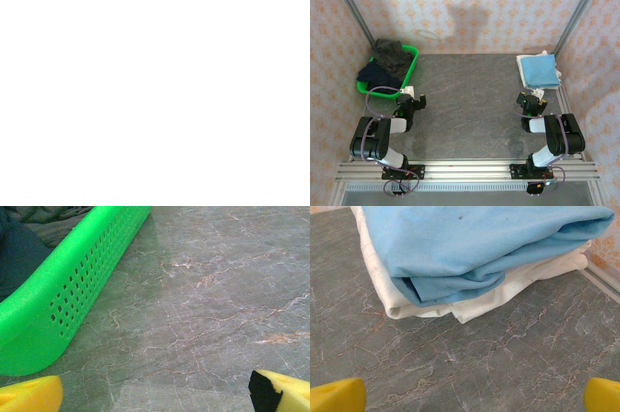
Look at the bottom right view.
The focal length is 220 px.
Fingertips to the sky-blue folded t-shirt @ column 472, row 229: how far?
4.8 inches.
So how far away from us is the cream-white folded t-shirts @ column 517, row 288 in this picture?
8.5 inches.
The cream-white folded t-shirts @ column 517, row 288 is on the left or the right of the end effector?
Right.
